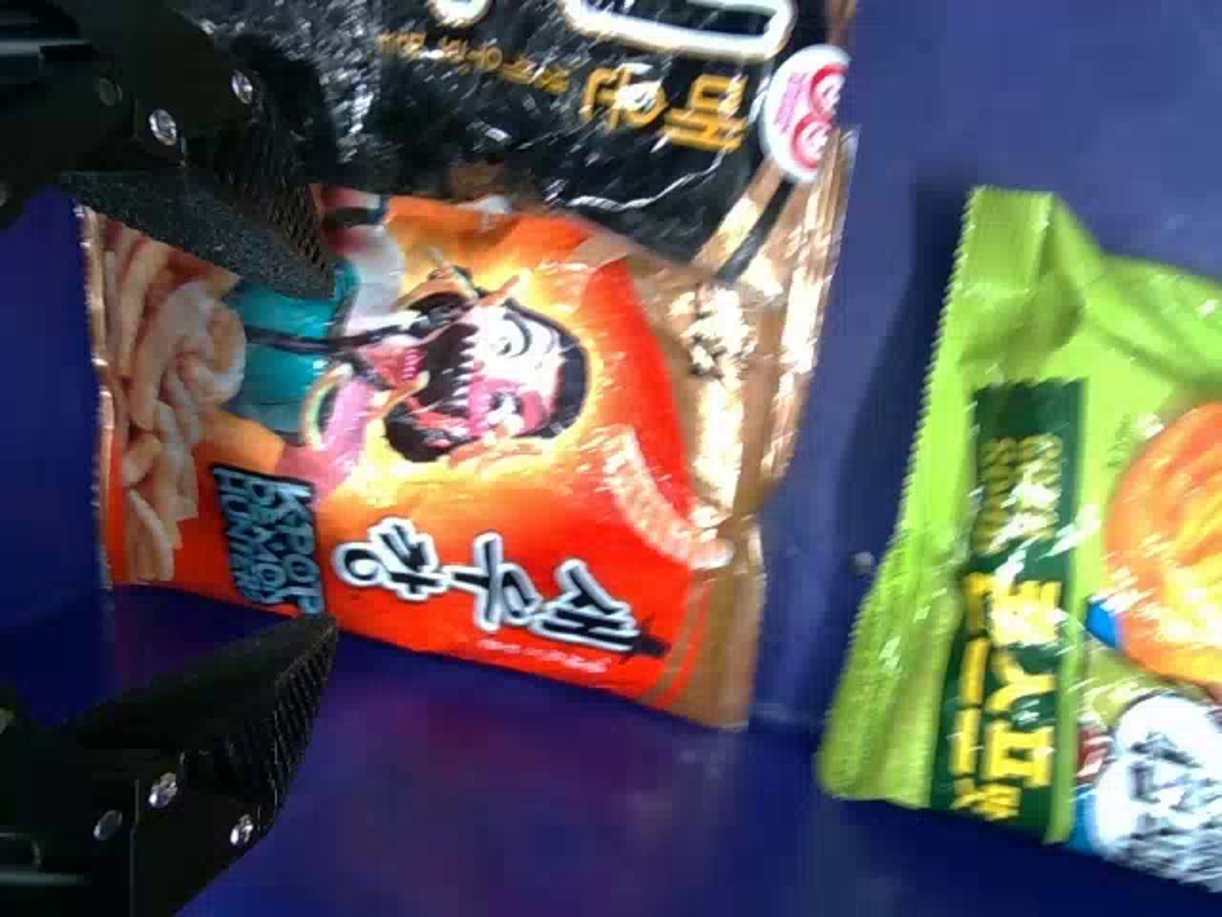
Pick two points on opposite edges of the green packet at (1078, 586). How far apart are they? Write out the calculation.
True size: about 14.5 cm
Opposite edges: (1018, 827), (1159, 266)
Size in the image = sqrt((1159 - 1018)^2 + (827 - 266)^2) = 578 px
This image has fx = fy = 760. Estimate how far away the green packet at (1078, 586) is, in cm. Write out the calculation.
Distance from the camera = focal length * true size / size in the image = 760 * 14.5 / 578 = 19.1 cm
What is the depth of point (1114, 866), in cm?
18.9
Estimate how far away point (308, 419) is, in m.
0.23
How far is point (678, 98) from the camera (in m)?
0.17
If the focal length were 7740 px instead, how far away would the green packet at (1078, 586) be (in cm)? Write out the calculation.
Distance from the camera = focal length * true size / size in the image = 7740 * 14.5 / 578 = 194.2 cm
